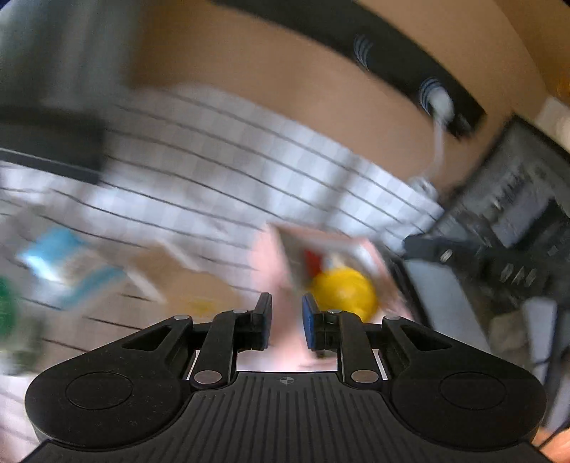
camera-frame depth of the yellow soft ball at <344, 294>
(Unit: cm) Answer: about 30.4 cm
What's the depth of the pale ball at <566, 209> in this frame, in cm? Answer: There isn't a pale ball in this view.
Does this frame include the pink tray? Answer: yep
